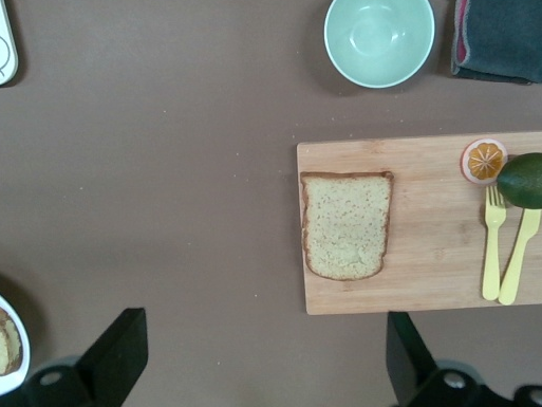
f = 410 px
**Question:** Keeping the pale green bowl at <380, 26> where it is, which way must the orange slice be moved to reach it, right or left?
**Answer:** left

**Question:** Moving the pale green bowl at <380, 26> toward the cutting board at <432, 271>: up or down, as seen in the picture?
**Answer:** down

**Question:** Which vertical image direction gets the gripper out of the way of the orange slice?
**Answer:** down

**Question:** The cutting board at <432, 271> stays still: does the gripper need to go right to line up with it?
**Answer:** yes

